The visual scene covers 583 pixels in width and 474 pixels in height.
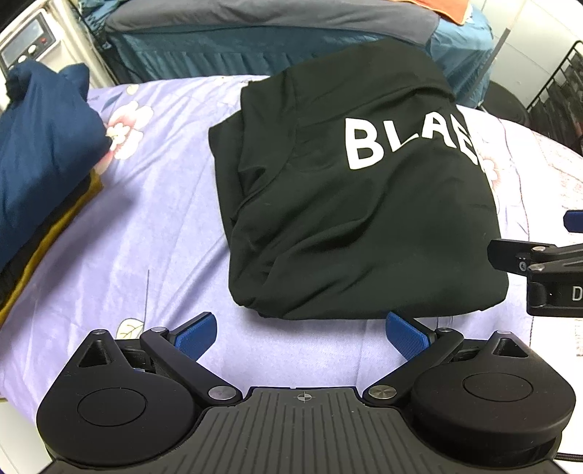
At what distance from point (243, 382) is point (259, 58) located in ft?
2.830

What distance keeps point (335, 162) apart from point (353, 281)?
0.116m

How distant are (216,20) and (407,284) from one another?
857 millimetres

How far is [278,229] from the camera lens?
0.230 meters

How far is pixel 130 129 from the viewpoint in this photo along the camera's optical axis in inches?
13.92

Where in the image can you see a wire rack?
(561, 87)

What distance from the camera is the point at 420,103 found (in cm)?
26.9

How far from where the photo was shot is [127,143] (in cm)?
34.2

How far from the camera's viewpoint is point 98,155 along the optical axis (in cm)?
21.9

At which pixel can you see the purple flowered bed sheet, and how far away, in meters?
(153, 204), 0.302 meters

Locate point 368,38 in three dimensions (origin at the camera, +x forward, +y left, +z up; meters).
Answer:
(0.532, -0.172, 0.529)

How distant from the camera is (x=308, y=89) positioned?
279 millimetres

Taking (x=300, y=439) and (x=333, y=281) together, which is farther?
(x=333, y=281)

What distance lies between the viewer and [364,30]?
1.679 ft

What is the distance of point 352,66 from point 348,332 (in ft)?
0.980

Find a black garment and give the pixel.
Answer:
(349, 204)

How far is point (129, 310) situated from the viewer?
0.254 m

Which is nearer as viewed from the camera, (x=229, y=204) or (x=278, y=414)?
(x=278, y=414)

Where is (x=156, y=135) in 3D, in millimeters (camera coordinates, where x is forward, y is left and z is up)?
(347, 221, 166)

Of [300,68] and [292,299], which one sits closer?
[292,299]
